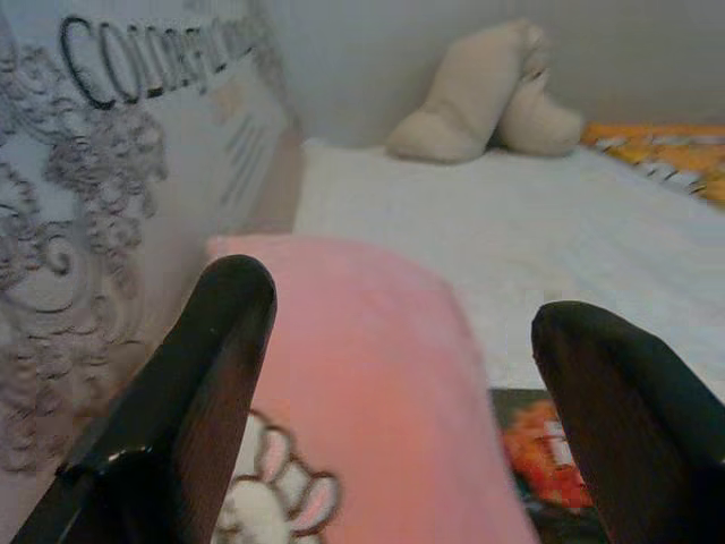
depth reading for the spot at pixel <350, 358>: 24 centimetres
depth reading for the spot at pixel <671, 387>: 7 centimetres
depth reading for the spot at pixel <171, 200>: 40 centimetres
